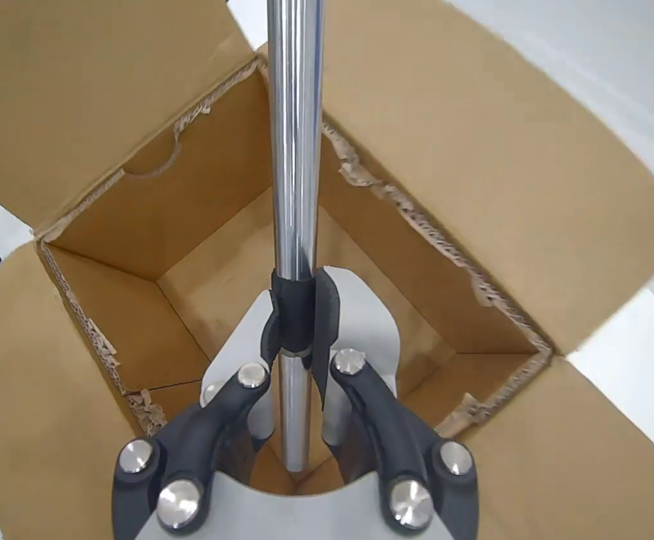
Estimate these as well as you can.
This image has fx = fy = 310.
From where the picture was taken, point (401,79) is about twenty-three centimetres away.
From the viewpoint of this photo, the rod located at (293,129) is ten centimetres away.
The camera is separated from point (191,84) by twenty-three centimetres.
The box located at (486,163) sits twenty-one centimetres from the camera.
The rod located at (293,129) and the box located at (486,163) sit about sixteen centimetres from each other.
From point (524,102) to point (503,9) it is one hundred forty-eight centimetres.
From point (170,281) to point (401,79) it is thirty-three centimetres.
